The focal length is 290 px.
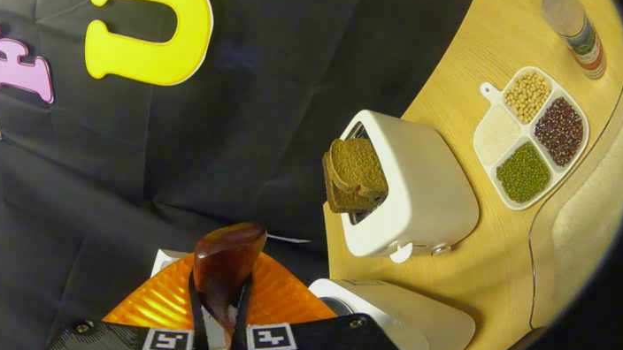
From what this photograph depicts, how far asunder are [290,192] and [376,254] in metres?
0.486

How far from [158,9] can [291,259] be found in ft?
2.979

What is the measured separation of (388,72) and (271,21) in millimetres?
271

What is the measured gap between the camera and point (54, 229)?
28.41 inches

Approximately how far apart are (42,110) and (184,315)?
2.794 ft

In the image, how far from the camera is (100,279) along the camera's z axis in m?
0.747

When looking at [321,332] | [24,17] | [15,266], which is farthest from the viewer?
[15,266]

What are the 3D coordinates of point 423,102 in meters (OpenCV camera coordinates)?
(0.233, -0.147, 0.526)

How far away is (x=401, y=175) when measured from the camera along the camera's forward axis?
1.053 feet

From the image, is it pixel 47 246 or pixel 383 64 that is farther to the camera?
pixel 47 246

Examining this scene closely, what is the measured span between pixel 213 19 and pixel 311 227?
74.3cm

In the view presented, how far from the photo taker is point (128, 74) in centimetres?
49.8

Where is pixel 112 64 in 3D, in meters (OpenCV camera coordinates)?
(-0.428, -0.274, 0.472)

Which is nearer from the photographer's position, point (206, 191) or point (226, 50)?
point (226, 50)

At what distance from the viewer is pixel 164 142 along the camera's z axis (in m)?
0.645

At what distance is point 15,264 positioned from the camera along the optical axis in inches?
22.03

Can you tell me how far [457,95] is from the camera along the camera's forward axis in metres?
0.437

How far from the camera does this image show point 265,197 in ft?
2.663

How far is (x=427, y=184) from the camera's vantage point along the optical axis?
330 millimetres

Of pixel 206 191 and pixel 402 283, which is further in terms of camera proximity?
pixel 206 191

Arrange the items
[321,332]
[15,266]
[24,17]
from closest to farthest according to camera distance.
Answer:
1. [321,332]
2. [24,17]
3. [15,266]

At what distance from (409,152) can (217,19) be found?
0.435 metres

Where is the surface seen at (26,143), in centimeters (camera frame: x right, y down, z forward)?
(-92.3, -7.3, 58.7)
